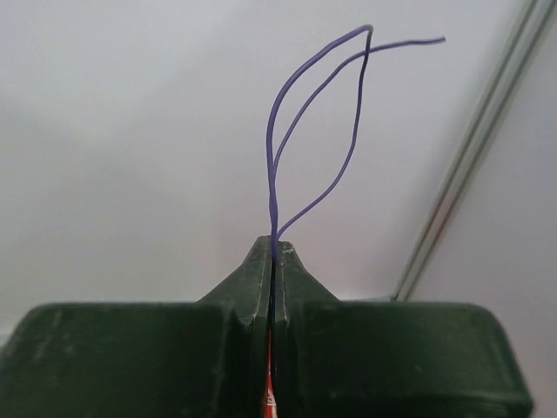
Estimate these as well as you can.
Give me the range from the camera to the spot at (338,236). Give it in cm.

63.7

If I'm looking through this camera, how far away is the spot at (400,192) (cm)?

59.3

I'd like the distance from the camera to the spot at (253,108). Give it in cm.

45.6

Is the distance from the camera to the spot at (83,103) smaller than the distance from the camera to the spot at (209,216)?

yep

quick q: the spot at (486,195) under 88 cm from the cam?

yep

